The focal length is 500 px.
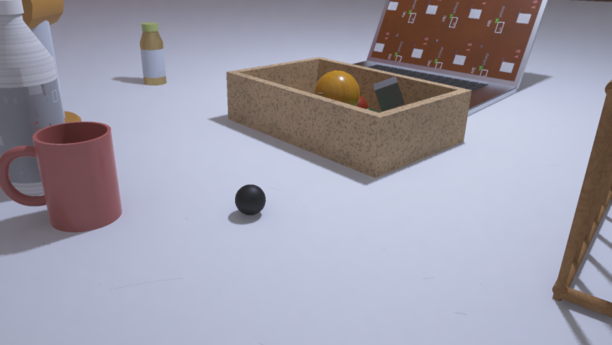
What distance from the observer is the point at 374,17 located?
2.139m

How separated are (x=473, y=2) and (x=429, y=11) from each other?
0.097 meters

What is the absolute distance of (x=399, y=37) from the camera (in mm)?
1164

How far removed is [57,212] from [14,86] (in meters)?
0.135

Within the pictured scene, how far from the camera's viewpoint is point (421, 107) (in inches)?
24.62

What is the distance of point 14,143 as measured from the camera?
1.684 feet

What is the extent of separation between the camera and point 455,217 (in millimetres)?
516

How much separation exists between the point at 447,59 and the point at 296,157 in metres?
0.578

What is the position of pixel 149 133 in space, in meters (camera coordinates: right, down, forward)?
(-0.226, -0.056, 0.727)

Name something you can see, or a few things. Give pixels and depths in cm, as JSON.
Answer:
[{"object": "ball", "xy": [250, 199], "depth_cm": 49.2}, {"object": "bottle", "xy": [152, 55], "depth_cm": 96.2}, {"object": "mug", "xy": [71, 175], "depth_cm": 44.9}, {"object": "laptop", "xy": [458, 44], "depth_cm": 107.7}]

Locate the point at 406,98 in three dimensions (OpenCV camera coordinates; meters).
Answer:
(0.152, -0.112, 0.768)

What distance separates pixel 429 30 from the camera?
1.122 meters

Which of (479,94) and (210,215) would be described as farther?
(479,94)

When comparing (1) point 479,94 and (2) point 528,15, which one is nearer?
(1) point 479,94

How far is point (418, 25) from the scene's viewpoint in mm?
1140

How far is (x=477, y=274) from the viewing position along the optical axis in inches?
16.71

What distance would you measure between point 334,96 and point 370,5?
210.1cm

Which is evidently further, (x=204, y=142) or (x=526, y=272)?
(x=204, y=142)
